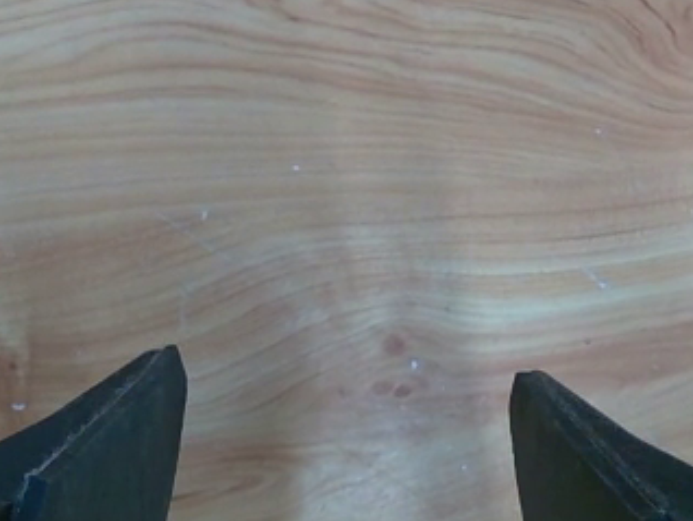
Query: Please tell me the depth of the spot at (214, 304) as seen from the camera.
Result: 7.8 inches.
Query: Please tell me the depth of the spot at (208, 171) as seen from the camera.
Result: 8.0 inches.
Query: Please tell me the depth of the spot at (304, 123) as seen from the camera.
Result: 8.3 inches.
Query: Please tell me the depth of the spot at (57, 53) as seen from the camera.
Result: 7.7 inches.
